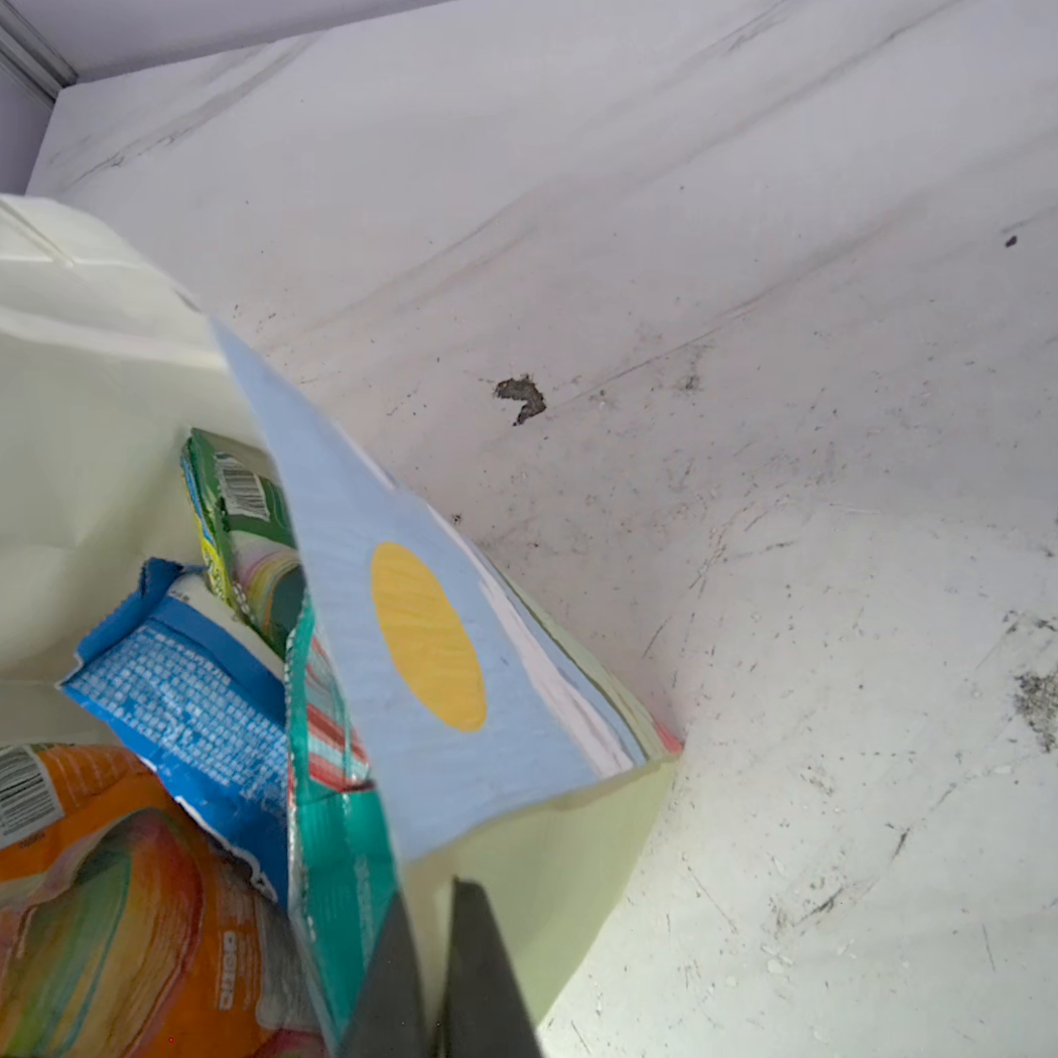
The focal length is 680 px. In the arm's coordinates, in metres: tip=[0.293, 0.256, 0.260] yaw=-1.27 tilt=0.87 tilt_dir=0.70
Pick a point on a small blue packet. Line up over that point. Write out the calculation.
Small blue packet: at (177, 674)
Going straight down, the gripper lands at: (645, 815)
Offset right in the picture ≈ -0.096 m
Offset up in the picture ≈ 0.042 m
Picture right, in the arm's axes = (cos(yaw), sin(yaw)) = (cos(-1.27), sin(-1.27)) = (0.296, -0.955)
Picture up, in the arm's axes = (-sin(yaw), cos(yaw)) = (0.955, 0.296)
Move = offset right × picture right + offset up × picture up = -0.096 × (0.296, -0.955) + 0.042 × (0.955, 0.296) = (0.012, 0.104) m
Goal = tip + move = (0.293, 0.256) + (0.012, 0.104) = (0.305, 0.360) m
Length of the move = √(0.012² + 0.104²) = 0.105 m
Lined up to begin with (within 0.02 m)? 0.105 ≥ 0.02, so no
